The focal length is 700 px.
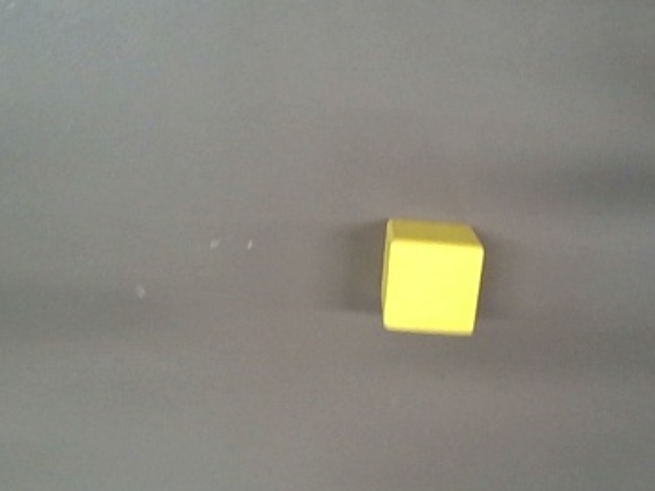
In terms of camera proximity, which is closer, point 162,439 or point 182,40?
point 182,40

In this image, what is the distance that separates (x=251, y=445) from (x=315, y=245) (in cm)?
14.4

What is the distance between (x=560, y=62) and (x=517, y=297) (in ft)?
0.460

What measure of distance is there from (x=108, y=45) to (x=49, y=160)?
0.241ft

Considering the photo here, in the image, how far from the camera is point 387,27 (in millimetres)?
382

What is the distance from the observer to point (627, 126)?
1.283 ft

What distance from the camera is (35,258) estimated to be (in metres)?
0.426

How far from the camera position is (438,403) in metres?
0.445

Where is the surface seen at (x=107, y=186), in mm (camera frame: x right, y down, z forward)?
(-124, -33, 412)

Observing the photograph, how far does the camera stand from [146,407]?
45.2 centimetres

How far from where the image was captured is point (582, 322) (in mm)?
426

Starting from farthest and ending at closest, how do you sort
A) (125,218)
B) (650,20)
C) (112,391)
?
(112,391), (125,218), (650,20)

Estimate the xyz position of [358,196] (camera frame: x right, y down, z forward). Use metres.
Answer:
(0.019, -0.028, 0.409)

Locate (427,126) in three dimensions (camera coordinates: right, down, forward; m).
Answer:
(0.057, -0.067, 0.396)

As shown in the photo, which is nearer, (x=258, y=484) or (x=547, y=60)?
(x=547, y=60)

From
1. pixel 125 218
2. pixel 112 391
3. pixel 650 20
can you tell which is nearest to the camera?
pixel 650 20

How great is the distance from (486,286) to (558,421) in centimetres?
11.1

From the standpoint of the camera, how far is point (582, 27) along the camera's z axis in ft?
1.239

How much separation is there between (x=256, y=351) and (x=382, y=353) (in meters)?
0.079

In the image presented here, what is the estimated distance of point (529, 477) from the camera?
45.9 cm

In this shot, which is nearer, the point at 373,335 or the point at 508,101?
the point at 508,101

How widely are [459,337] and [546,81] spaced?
0.528 ft

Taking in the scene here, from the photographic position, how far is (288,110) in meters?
0.397
